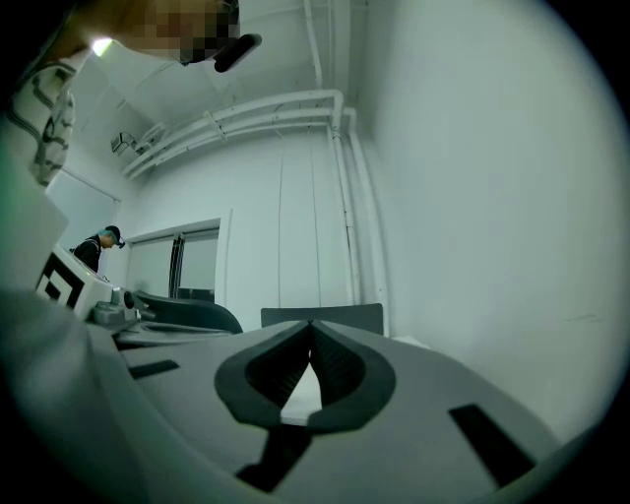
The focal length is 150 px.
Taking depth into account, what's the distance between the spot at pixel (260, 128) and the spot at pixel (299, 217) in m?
1.13 m
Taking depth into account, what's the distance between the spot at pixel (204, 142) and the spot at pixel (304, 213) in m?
1.54 m
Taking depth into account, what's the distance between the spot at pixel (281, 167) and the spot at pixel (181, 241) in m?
1.42 m
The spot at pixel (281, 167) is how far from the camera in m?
1.31 m
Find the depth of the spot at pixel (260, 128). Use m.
1.28 m
